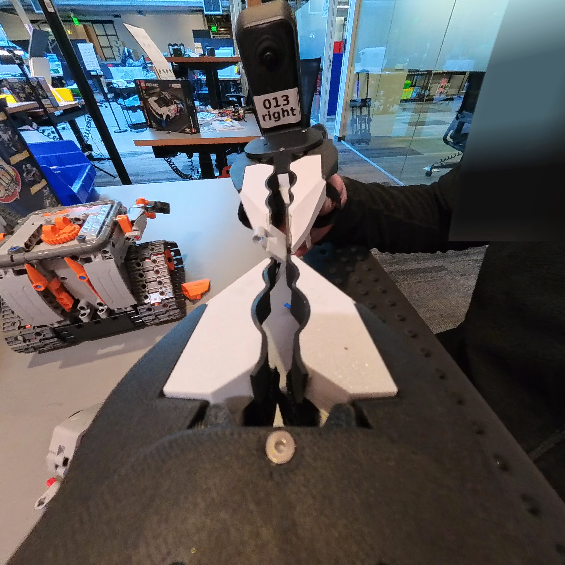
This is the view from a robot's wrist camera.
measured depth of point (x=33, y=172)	368 millimetres
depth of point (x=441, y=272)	1508 millimetres
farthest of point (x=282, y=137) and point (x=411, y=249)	point (x=411, y=249)
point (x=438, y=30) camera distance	2262 millimetres
